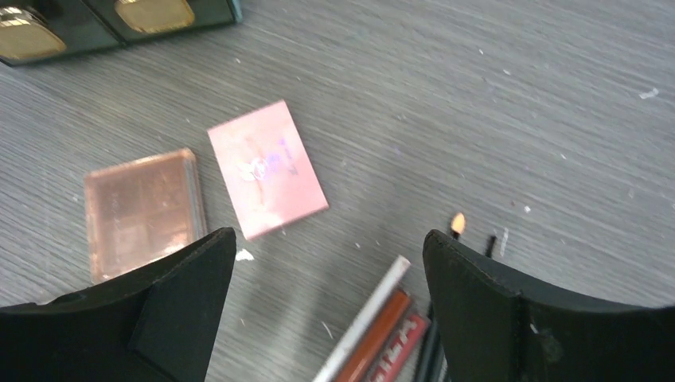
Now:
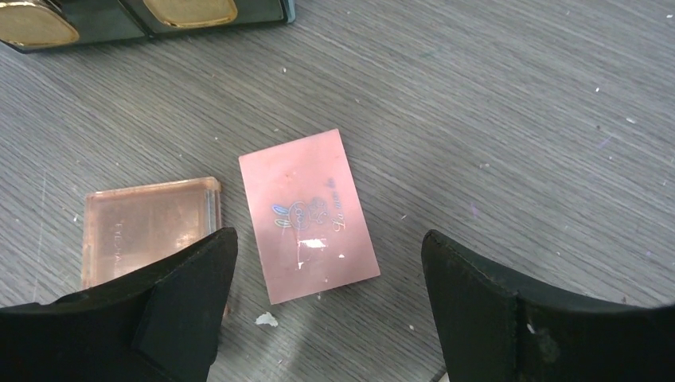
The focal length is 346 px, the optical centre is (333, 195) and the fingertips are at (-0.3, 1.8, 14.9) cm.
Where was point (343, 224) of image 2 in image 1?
[295, 172]
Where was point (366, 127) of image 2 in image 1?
[308, 98]
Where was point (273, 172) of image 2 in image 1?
[236, 138]
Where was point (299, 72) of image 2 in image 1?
[250, 62]
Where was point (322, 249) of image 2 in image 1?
[281, 192]
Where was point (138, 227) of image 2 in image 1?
[130, 195]
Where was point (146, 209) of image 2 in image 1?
[136, 180]
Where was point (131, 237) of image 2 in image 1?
[126, 203]
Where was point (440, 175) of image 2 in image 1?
[369, 128]
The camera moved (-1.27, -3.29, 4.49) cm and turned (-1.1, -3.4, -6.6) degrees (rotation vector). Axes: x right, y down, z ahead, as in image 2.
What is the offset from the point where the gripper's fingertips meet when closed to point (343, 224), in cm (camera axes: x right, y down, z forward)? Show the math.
Match in image 1: (295, 172)
Lens distortion: small
Corrected for the turn = (295, 172) rotated by (1.1, 3.4, 6.6) degrees = (319, 162)
Parallax in y = 162 - 224 = -62 px
Pixels from centre = 162 - 195 = -33 px
Depth = (focal length * move down - pixels from centre * move ahead) / parallax = (346 * (-3.29) - (-33) * 4.49) / (-62) = (-1138.34 - (-148.17)) / (-62) = -990.17 / (-62) = 16.0 cm
Right of the camera = (x - centre x) * depth / focal length = (343 - 333) * 16.0 / 346 = 0.5 cm
Down from the camera = (y - centre y) * depth / focal length = (224 - 195) * 16.0 / 346 = 1.3 cm
From the fingertips = (right, down, depth) - fingertips = (0.5, 1.3, 16.0) - (-0.3, 1.8, 14.9) = (0.8, -0.5, 1.1) cm
If I closed now, would that point be between the fingertips? maybe
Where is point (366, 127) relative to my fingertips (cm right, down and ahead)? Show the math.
Match in image 1: (308, 98)
Lens distortion: small
Corrected for the turn = (308, 98) rotated by (1.1, 3.4, 6.6) degrees = (340, 90)
Parallax in y = 90 - 127 = -37 px
Pixels from centre = 90 - 195 = -105 px
Depth = (focal length * move down - pixels from centre * move ahead) / parallax = (346 * (-3.29) - (-105) * 4.49) / (-37) = (-1138.34 - (-471.45)) / (-37) = -666.89 / (-37) = 18.0 cm
Right of the camera = (x - centre x) * depth / focal length = (366 - 333) * 18.0 / 346 = 1.7 cm
Down from the camera = (y - centre y) * depth / focal length = (127 - 195) * 18.0 / 346 = -3.5 cm
From the fingertips = (right, down, depth) - fingertips = (1.7, -3.5, 18.0) - (-0.3, 1.8, 14.9) = (2.0, -5.3, 3.1) cm
If I closed now, would that point be between the fingertips? no
